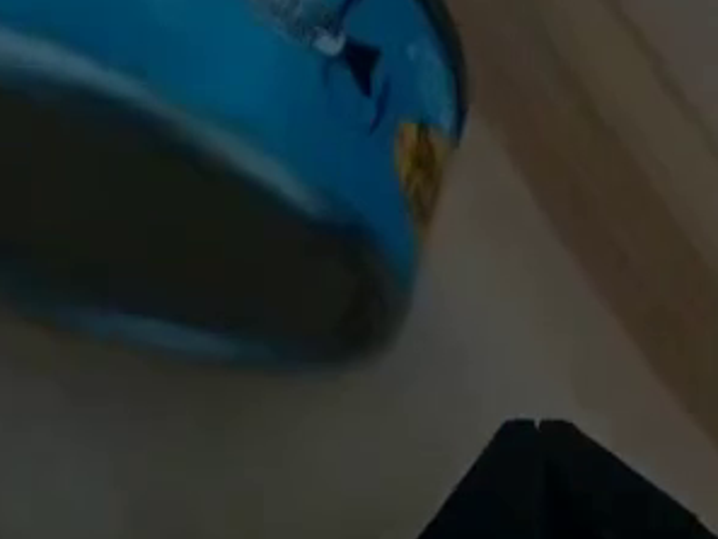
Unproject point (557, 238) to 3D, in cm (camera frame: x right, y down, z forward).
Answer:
(4.3, -0.7, 16.6)

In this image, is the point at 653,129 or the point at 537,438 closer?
the point at 537,438

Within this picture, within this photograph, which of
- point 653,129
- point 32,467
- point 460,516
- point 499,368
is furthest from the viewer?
point 653,129

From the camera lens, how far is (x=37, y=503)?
0.428ft

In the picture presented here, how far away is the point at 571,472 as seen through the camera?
0.081 metres

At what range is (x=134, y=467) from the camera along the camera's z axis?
0.135 meters

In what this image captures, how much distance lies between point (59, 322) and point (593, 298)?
103 mm

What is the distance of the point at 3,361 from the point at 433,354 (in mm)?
75

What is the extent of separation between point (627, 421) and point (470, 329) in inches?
1.48

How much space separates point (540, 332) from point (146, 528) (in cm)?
8.2

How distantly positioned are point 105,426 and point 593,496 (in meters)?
0.090

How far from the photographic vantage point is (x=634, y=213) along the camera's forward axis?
6.76 inches

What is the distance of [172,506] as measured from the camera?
0.134 meters

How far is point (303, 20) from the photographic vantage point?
0.284ft

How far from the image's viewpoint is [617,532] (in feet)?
0.219

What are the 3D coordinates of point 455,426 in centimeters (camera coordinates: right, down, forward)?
(1.9, 3.0, 14.7)

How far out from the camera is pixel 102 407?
0.451 ft

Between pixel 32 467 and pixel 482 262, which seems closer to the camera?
pixel 32 467

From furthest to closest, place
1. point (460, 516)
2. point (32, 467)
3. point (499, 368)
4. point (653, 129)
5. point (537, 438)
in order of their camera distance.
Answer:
point (653, 129)
point (499, 368)
point (32, 467)
point (537, 438)
point (460, 516)

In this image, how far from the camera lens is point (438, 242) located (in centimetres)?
16.0

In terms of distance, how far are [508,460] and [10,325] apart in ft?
0.306

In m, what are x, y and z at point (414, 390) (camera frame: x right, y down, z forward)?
(0.011, 0.023, 0.148)

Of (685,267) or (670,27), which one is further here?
(670,27)
